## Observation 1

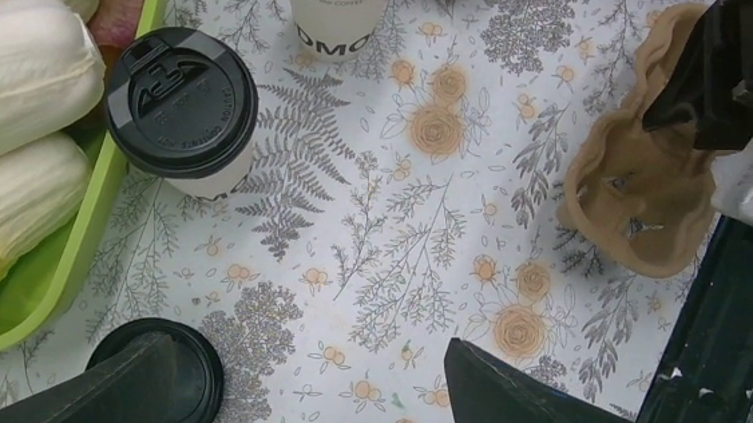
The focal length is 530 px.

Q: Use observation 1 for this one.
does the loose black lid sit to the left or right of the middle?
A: left
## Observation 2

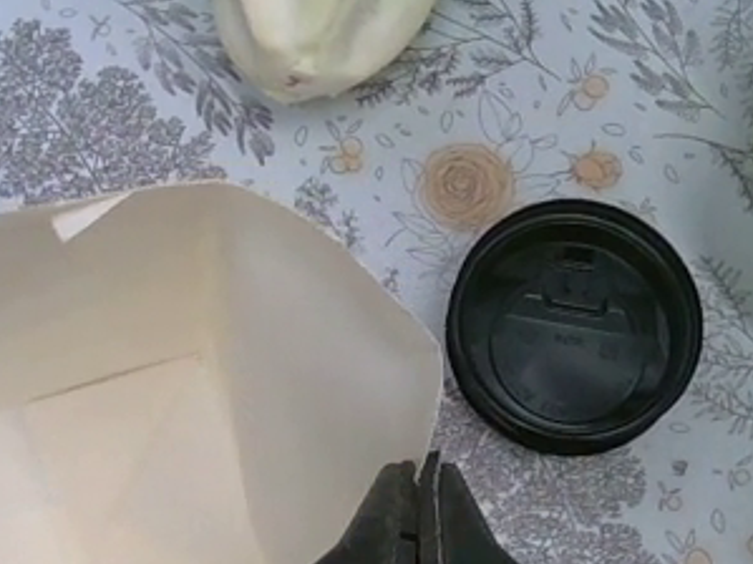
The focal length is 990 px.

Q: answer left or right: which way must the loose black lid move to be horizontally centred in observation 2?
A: left
